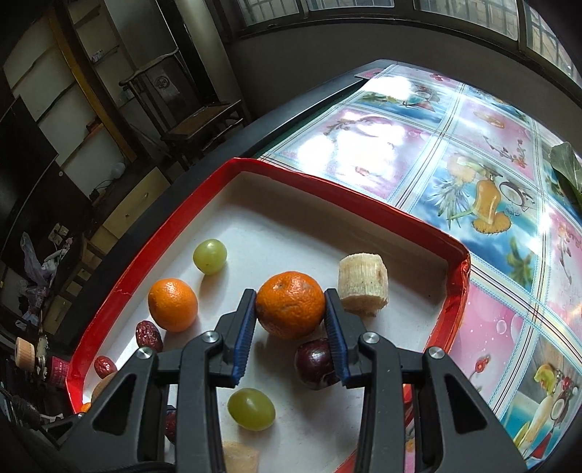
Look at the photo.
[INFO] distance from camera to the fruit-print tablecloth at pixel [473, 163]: 6.3 in
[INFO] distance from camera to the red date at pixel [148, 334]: 5.0 in
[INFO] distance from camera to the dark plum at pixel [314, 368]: 3.6 in
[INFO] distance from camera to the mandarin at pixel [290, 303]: 4.0 in
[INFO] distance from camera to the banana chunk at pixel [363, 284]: 4.0 in
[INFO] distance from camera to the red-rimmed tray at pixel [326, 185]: 5.7 in
